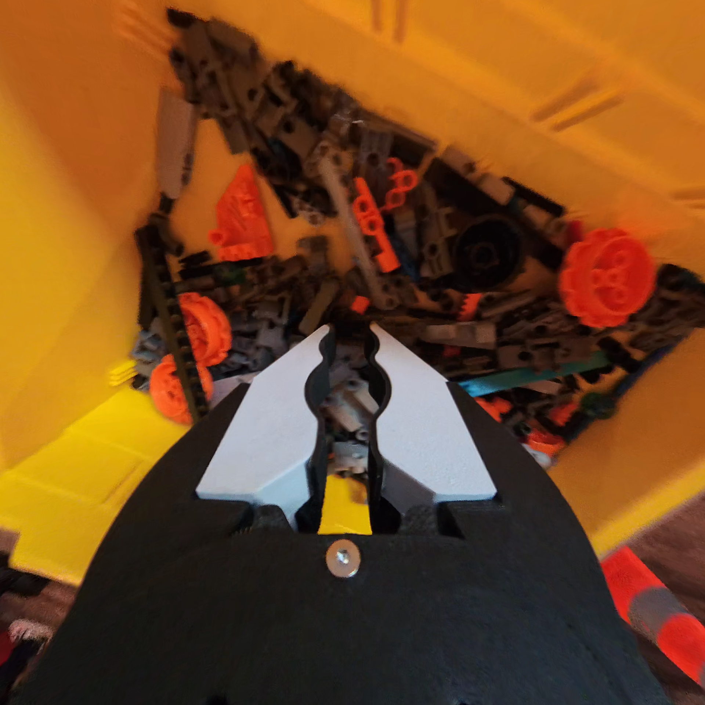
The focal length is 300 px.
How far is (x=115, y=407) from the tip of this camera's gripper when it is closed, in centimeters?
14.4

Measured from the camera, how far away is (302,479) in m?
0.070

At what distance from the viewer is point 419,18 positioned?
64 mm

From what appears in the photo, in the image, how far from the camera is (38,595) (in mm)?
2089

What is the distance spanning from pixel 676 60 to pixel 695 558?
6.748 ft

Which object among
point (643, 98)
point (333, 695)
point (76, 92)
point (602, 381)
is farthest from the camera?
point (602, 381)

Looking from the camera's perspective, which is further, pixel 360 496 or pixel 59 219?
pixel 360 496

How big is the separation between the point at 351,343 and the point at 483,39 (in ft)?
0.365

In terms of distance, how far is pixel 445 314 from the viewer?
152mm

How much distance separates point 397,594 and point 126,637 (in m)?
0.039

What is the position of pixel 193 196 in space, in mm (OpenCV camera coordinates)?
(-75, -74, 140)

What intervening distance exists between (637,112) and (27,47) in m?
0.152

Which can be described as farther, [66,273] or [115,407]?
[115,407]

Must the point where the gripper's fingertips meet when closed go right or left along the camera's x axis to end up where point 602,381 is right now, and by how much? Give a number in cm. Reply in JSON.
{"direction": "right", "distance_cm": 14.0}

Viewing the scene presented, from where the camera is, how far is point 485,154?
11.1 cm

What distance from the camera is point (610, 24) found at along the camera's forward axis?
49mm

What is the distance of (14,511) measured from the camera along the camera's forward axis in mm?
122

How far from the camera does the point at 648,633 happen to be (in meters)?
0.666

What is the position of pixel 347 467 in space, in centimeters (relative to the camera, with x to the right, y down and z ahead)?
(-0.3, 6.9, 17.8)

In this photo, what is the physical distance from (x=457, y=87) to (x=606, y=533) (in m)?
0.204

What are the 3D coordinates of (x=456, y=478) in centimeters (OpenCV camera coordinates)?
(2.3, 2.8, 6.7)

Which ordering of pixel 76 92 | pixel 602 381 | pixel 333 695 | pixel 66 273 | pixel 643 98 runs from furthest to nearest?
pixel 602 381 > pixel 66 273 > pixel 76 92 > pixel 643 98 > pixel 333 695

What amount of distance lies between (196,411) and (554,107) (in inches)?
6.86

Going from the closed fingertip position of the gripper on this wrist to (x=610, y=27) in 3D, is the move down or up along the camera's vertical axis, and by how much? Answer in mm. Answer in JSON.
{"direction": "up", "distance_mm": 39}

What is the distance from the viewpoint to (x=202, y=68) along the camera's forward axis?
0.113m

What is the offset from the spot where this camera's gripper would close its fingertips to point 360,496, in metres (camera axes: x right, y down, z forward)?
(0.006, 0.106, 0.035)

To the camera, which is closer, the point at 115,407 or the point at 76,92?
the point at 76,92
